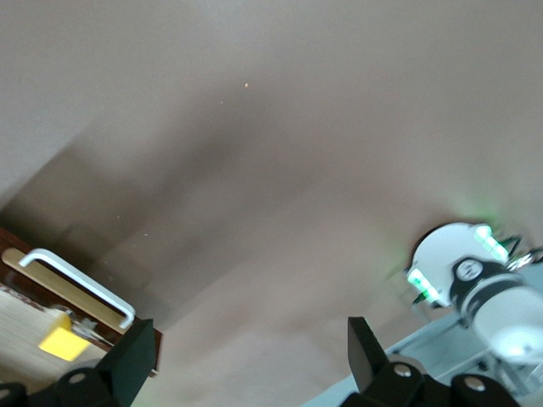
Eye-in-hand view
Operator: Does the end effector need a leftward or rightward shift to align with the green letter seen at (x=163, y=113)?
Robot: I don't see the green letter anywhere in the frame.
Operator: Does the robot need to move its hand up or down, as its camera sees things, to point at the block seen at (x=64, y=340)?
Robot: Down.
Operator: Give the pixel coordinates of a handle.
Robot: (x=81, y=278)
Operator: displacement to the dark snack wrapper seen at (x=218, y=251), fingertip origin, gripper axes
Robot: I can't tell, because I don't see any dark snack wrapper.
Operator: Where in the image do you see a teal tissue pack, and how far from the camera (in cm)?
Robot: I don't see any teal tissue pack in this image.
